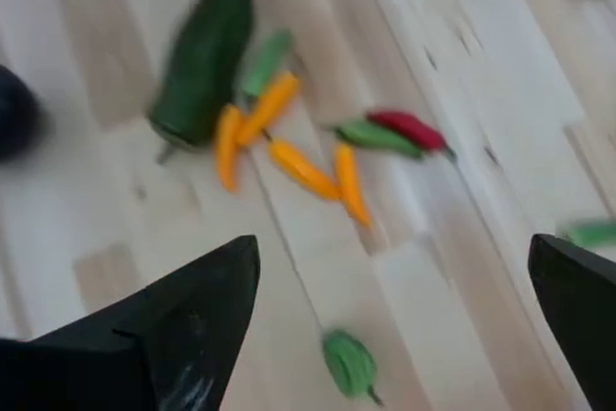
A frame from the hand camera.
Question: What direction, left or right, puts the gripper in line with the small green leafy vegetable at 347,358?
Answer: left

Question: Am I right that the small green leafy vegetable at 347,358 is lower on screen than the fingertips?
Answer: yes

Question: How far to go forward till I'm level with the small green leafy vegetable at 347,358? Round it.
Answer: 0.09 m

